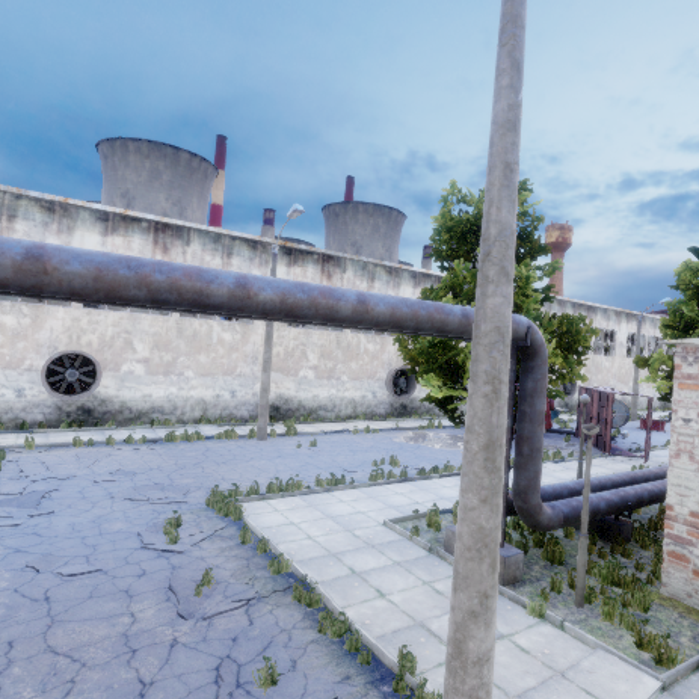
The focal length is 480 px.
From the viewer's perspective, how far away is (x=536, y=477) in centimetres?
976

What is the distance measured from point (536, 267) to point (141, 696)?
11.0m

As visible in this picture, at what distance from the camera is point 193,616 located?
8.04 meters

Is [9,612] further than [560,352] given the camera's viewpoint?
No

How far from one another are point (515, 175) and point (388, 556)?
8.59 metres

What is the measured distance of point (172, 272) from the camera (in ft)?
20.1

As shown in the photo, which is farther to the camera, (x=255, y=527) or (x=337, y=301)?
(x=255, y=527)

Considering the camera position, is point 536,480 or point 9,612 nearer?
point 9,612

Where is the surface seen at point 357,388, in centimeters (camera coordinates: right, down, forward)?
(60, 244, 3031)

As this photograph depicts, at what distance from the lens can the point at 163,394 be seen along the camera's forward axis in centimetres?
2476

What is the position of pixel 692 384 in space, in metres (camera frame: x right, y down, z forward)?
(6.71, 0.68, 8.85)

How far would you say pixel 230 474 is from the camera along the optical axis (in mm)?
16497

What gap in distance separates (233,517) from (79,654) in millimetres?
5358

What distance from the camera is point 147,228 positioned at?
24089 millimetres

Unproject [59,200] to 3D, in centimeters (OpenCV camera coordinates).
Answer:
(-1230, -643, 2196)

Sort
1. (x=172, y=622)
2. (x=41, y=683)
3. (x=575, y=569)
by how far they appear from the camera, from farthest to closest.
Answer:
(x=575, y=569)
(x=172, y=622)
(x=41, y=683)

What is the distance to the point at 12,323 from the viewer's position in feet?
71.3

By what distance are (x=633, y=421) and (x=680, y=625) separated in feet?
114

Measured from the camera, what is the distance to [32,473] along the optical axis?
51.1ft

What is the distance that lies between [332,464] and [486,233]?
15115 mm

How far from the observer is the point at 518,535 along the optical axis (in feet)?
39.4

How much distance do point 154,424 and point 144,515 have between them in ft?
41.7

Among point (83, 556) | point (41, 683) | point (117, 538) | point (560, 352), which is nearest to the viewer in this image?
point (41, 683)
